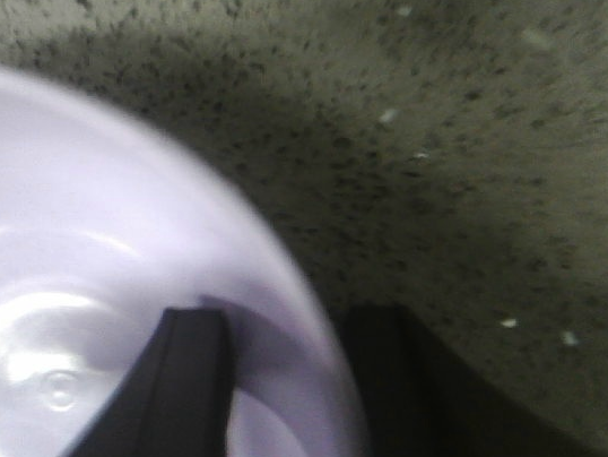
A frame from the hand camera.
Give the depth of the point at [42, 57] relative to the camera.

0.131 meters

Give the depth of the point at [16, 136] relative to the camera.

0.109 meters

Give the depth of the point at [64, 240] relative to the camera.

0.137 meters

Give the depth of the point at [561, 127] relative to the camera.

0.131 meters

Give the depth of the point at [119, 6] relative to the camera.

0.130 meters

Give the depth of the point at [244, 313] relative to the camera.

0.110 meters

